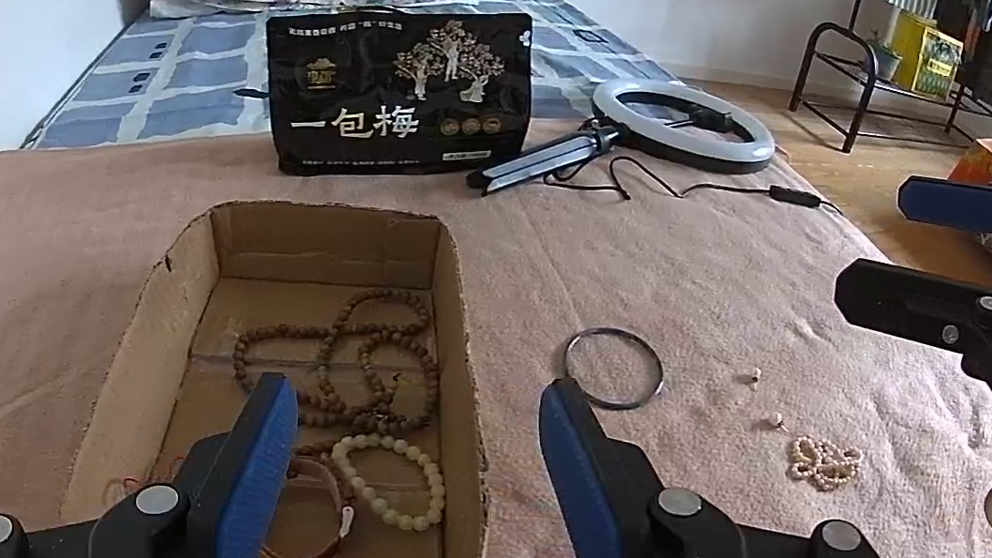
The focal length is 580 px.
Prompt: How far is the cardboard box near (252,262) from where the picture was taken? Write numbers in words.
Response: Three hundred ninety-three millimetres.

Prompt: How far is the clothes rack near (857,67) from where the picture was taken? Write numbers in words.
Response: One thousand five hundred forty-seven millimetres.

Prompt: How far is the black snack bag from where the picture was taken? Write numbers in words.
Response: Four hundred ninety-nine millimetres.

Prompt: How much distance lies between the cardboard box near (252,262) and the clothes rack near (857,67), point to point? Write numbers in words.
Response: Two thousand one hundred forty-seven millimetres.

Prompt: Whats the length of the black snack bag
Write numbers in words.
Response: Two hundred thirty-three millimetres.

